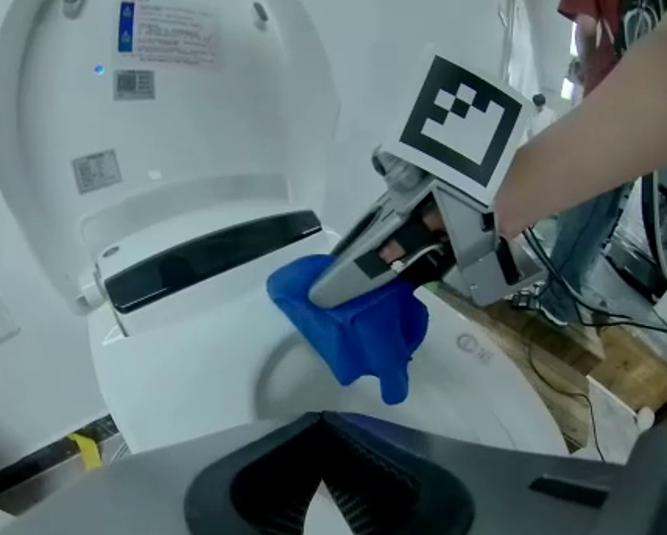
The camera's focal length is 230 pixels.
Question: Along the viewing direction, how far away is the spot at pixel (192, 131)?
A: 96cm
B: 26cm
C: 183cm
D: 50cm
Answer: B

Question: Along the viewing direction, how far away is the spot at pixel (367, 387)?
A: 25cm
B: 48cm
Answer: A

Question: Along the viewing direction, how far away is the spot at pixel (243, 410)?
A: 18cm
B: 26cm
Answer: A

Question: Along the viewing direction, how far away is the spot at pixel (212, 183)?
A: 30cm
B: 132cm
C: 63cm
Answer: A

Question: Along the viewing direction, how far away is the spot at pixel (513, 180)?
A: 4cm
B: 13cm
C: 6cm
D: 9cm
Answer: B

